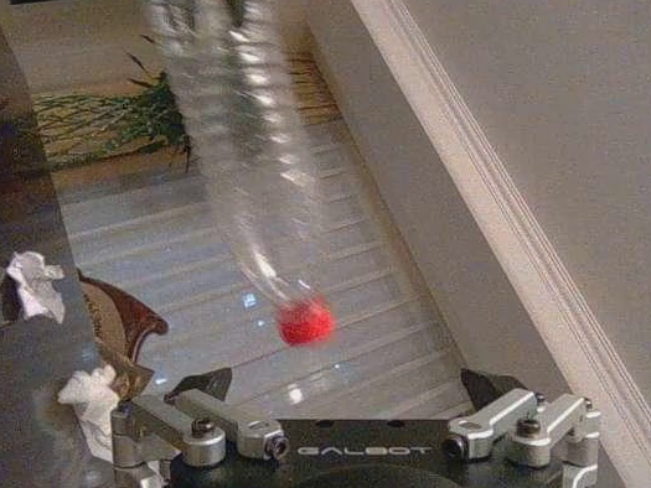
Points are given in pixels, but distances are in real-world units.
Straight-line distance, point (588, 39) to point (478, 300): 1.2 meters.
The range from the camera to point (588, 39) is 1.8 meters.
distance from point (633, 247) to point (429, 198) is roughly 1.0 meters
